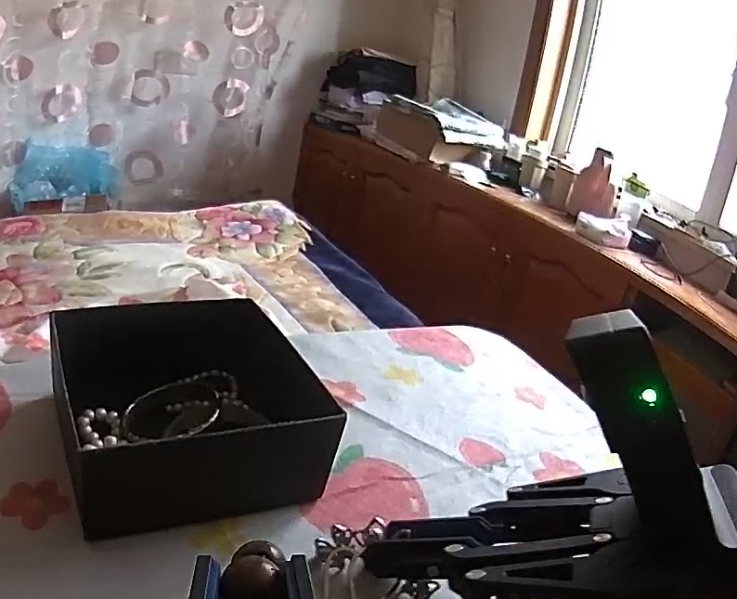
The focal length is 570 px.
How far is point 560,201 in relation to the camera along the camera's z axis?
1770 millimetres

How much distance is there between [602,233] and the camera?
4.688 feet

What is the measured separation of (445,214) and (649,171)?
765 mm

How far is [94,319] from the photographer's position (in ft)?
0.978

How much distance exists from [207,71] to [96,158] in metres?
0.524

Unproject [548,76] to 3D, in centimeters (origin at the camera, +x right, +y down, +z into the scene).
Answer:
(68.6, -84.6, 194.8)

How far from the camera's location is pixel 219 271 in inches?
48.44

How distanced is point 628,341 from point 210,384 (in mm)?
261

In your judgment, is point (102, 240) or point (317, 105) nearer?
point (102, 240)

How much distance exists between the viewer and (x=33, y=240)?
1153mm

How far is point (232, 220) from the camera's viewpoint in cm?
145.6

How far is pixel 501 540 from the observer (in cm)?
24.7

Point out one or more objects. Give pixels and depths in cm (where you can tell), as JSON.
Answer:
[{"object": "window", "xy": [675, 32]}, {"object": "black box", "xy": [194, 418], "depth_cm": 30.6}]

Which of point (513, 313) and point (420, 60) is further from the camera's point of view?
point (420, 60)

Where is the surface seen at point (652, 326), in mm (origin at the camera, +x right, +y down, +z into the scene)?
(710, 29, 1299)

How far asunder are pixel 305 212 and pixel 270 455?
218.9 centimetres

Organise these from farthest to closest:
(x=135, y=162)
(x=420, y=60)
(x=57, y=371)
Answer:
(x=420, y=60) → (x=135, y=162) → (x=57, y=371)

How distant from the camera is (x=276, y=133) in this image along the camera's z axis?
2.265 m
